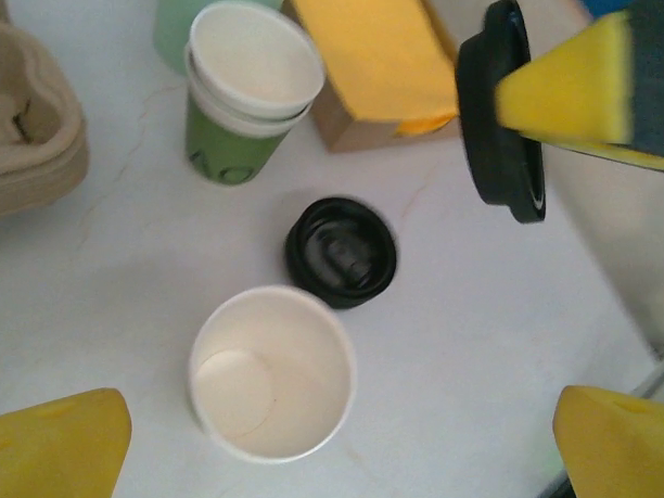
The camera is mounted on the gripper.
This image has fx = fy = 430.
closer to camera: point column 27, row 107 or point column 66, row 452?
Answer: point column 66, row 452
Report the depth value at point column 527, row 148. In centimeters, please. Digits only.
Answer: 15.4
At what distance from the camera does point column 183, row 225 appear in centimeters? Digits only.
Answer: 34.2
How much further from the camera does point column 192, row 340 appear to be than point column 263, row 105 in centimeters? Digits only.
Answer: 4.9
